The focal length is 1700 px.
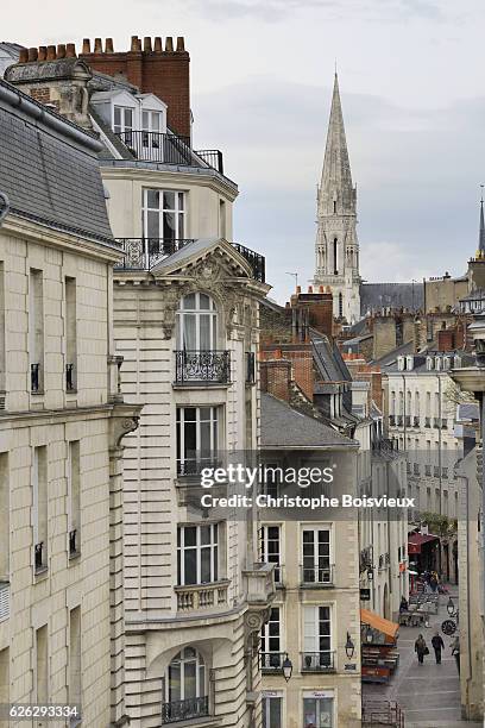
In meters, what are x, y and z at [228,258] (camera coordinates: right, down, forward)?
(-0.31, -2.37, 38.34)

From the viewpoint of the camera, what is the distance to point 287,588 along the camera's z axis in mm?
51812

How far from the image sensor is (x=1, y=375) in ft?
70.8

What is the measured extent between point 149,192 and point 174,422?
5167 millimetres

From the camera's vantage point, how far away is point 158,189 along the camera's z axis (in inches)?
1500

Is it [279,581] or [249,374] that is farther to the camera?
[279,581]

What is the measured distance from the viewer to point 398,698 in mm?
63250

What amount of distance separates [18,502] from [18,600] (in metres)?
1.27

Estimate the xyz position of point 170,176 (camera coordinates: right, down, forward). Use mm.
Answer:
(-1602, -4171, 37969)

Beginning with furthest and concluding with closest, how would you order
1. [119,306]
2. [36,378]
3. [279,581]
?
[279,581] > [119,306] > [36,378]

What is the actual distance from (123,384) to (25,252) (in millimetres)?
14092

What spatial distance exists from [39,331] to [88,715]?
6.20m

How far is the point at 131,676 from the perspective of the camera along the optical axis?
1458 inches

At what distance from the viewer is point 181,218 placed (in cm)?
3853

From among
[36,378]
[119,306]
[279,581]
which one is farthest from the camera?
[279,581]

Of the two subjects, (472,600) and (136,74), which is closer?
(136,74)

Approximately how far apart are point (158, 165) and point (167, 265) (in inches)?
103

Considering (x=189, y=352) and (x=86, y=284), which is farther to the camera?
(x=189, y=352)

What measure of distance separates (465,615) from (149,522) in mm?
25243

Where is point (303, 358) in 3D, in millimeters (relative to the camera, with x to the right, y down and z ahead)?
(2128, -186, 59250)

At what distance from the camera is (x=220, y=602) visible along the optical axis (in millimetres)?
38656

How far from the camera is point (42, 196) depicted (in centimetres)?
2455

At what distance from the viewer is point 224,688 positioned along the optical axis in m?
39.0
